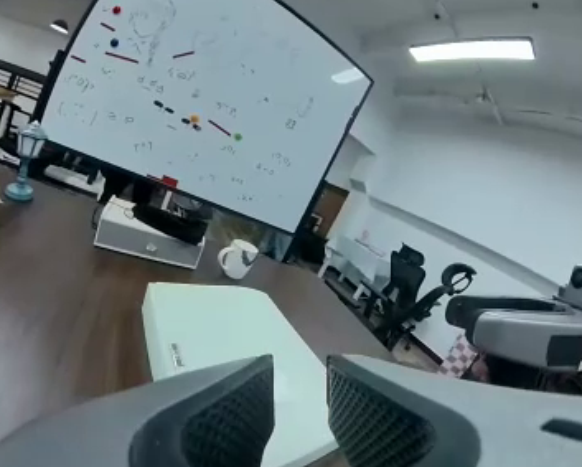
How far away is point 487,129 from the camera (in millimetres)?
2589

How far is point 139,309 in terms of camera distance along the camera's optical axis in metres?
0.379

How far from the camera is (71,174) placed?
7.326 ft

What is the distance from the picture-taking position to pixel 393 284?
2.668m

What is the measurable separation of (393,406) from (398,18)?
370.7 cm

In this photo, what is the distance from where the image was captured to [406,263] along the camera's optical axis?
2.457 metres

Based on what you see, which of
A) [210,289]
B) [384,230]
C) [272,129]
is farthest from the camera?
[384,230]

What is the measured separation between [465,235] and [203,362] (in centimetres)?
321.7

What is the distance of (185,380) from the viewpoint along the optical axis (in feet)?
0.264

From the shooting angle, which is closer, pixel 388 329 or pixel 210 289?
pixel 210 289

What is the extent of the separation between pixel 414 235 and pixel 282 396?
3.435 meters

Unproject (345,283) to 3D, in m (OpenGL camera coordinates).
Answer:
(0.831, -0.759, -3.711)

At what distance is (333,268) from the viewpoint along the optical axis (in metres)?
3.858

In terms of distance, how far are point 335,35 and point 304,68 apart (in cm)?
277.9

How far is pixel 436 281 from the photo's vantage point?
283.9 centimetres

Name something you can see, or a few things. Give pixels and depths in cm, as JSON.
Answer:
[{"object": "whiteboard", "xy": [197, 91], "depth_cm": 83.2}, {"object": "folder", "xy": [221, 347], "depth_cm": 31.8}]

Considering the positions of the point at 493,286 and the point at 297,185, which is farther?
the point at 493,286

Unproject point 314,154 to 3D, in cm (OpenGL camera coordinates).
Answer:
(10.6, 37.0, -112.7)
